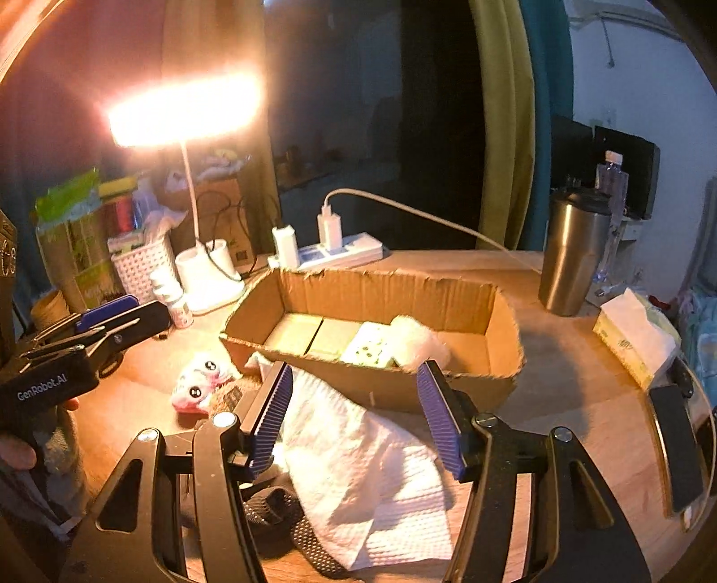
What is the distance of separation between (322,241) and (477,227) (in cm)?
71.8

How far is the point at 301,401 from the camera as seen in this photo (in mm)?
177

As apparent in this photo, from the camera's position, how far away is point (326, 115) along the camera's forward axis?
652mm

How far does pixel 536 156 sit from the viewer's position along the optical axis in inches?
27.99

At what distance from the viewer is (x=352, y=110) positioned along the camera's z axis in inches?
26.16

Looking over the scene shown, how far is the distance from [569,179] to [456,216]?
2.721 feet

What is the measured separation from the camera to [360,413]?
179mm

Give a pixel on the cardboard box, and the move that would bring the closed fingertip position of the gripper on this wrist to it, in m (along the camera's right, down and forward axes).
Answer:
(385, 287), offset (0.032, -0.043, 0.170)

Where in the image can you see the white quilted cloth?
(358, 467)

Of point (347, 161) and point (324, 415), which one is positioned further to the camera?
point (347, 161)

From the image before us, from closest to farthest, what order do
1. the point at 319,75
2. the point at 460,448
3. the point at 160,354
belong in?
the point at 460,448, the point at 160,354, the point at 319,75

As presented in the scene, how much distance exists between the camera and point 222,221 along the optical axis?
43.0 cm

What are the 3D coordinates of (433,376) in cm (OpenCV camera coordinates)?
(3.0, 3.1, 9.8)

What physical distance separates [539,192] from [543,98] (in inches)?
14.16

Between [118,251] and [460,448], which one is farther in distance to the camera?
[118,251]

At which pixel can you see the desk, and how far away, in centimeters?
(559, 358), 24.4 centimeters

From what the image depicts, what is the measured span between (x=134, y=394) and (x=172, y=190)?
0.343m

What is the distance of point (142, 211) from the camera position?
0.324m

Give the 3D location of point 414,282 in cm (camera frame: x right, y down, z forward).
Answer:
(6.3, -1.1, 28.8)

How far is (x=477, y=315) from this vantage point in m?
0.282
